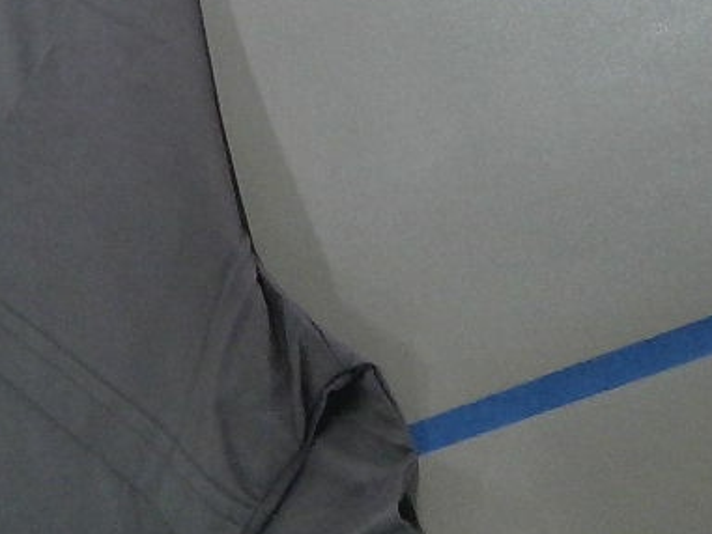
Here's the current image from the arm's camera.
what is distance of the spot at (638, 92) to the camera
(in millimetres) That's 259 mm.
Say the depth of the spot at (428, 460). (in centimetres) Maybe 27.0 cm.
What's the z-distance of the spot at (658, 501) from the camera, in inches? Approximately 9.7 in.
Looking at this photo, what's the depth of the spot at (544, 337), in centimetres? The depth is 26.1 cm.
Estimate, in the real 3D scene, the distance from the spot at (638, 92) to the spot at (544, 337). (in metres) Estimated: 0.080 m.
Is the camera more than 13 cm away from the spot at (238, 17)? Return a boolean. true
